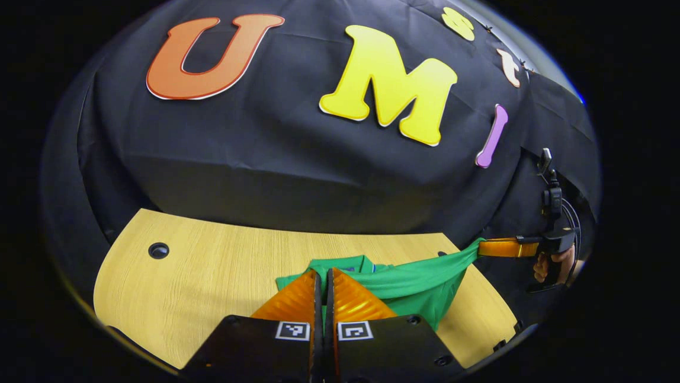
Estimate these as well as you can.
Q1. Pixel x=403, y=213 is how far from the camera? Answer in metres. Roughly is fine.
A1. 0.54 metres.

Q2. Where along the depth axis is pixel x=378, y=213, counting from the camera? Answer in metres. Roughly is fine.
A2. Roughly 0.51 metres from the viewpoint.

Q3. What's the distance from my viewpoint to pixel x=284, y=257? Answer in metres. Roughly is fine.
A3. It's about 0.36 metres away.

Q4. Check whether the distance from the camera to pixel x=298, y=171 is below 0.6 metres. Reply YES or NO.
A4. YES.

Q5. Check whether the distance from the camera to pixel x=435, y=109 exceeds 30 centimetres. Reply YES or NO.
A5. YES.

